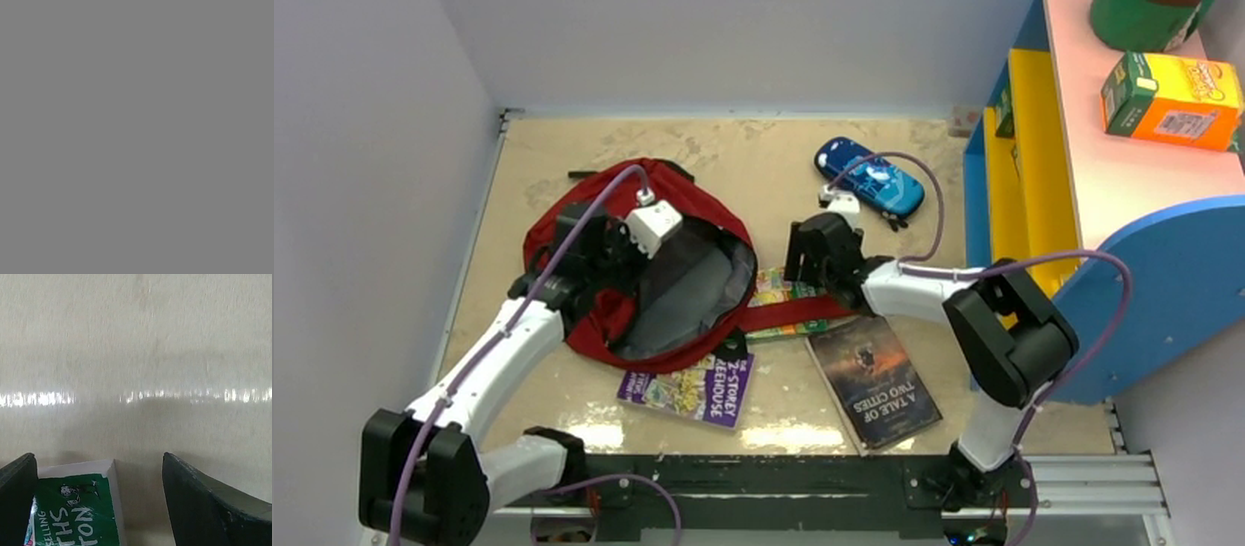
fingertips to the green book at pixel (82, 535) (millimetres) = 40
